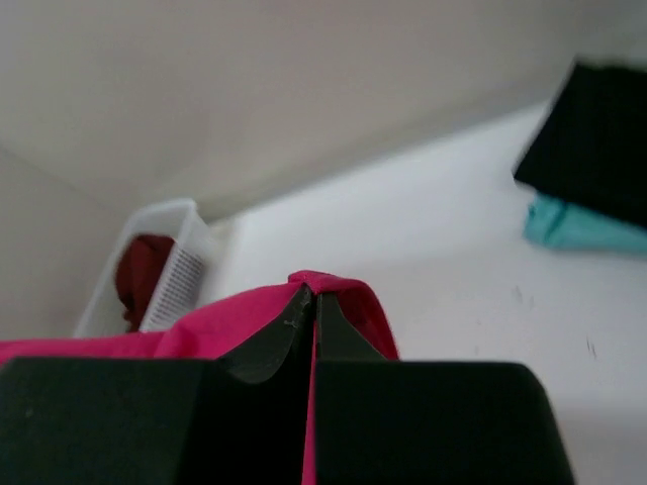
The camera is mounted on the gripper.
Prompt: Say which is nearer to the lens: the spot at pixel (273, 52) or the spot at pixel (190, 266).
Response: Pretty sure it's the spot at pixel (273, 52).

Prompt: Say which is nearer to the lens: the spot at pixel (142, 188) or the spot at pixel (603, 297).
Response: Pretty sure it's the spot at pixel (603, 297).

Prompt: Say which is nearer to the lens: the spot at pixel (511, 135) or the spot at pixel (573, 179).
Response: Pretty sure it's the spot at pixel (573, 179).

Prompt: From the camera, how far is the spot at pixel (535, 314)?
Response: I'd say 0.459 m.

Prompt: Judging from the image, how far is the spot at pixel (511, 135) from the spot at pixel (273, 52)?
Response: Around 0.372 m.

